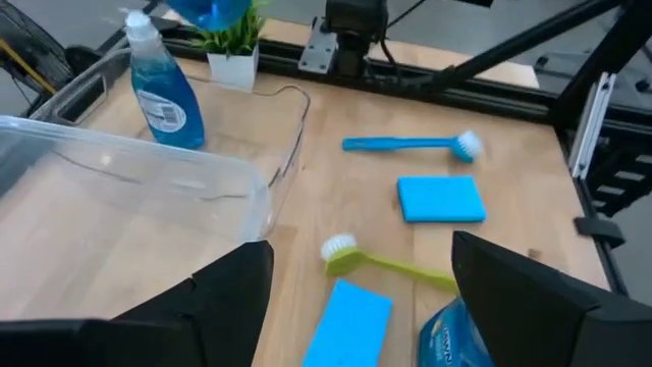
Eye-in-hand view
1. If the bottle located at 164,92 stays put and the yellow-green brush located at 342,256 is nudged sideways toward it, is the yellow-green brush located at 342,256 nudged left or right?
Left.
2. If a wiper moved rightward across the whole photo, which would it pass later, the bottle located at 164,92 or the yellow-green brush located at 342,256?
The yellow-green brush.
